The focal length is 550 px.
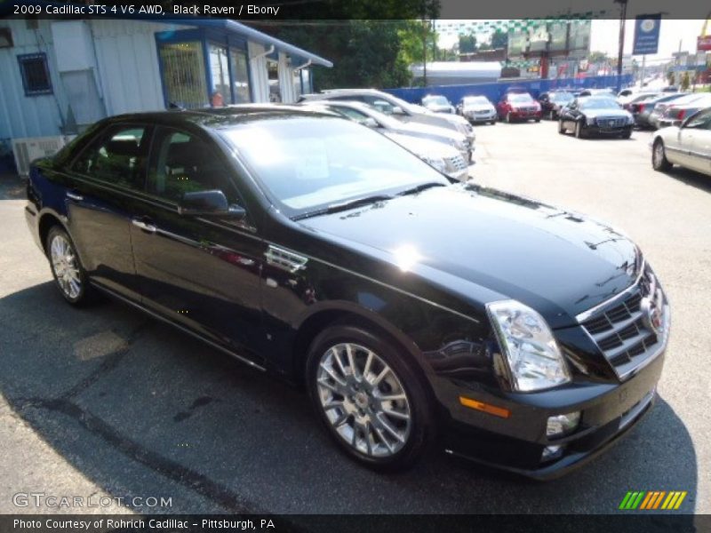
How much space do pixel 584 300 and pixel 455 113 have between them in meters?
27.4

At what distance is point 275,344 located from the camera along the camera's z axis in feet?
9.59

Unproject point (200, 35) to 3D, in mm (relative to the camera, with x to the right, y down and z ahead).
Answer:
(-3394, -5048, 12125)

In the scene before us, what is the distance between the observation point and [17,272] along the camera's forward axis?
18.8ft

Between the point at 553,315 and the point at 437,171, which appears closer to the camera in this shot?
the point at 553,315

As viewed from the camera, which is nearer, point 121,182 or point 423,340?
point 423,340

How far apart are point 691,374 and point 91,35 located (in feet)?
41.9

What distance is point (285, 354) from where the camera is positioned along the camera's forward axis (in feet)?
9.49

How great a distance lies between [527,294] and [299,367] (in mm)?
1248

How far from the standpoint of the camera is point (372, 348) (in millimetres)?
2477

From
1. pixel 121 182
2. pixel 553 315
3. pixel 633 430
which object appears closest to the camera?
pixel 553 315

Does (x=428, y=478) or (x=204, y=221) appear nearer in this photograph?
(x=428, y=478)

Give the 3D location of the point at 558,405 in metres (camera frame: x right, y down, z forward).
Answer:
(0.77, 0.53, 2.11)

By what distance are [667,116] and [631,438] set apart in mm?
18183

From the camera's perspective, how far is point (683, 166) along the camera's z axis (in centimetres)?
1023

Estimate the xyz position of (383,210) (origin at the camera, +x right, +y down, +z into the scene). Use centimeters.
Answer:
(16, -32, 312)

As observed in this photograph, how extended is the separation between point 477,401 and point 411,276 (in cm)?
58

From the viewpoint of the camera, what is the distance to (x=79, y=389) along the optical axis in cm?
345

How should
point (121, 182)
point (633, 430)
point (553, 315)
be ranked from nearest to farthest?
point (553, 315)
point (633, 430)
point (121, 182)

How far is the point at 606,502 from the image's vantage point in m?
2.43

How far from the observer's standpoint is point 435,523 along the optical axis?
234cm

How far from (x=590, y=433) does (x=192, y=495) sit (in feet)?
5.76

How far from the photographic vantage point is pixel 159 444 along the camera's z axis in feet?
9.49
